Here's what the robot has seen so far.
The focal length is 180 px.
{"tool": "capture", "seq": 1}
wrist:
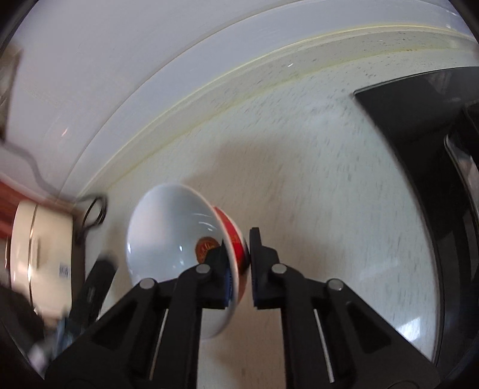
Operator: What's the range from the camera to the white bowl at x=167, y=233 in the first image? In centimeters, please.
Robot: 14.8
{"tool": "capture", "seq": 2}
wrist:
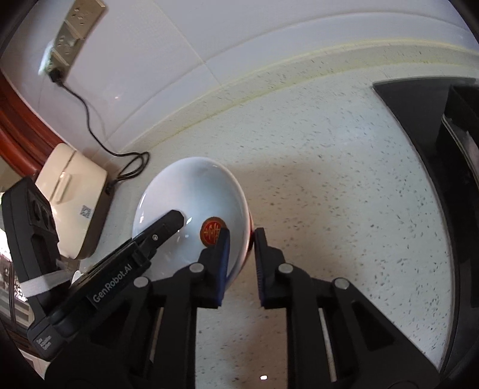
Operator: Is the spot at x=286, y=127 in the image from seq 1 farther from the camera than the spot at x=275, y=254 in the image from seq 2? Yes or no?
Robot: yes
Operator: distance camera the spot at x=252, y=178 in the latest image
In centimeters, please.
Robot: 20.1
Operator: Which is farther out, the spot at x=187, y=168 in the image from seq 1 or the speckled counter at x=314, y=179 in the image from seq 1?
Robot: spot at x=187, y=168 in the image from seq 1
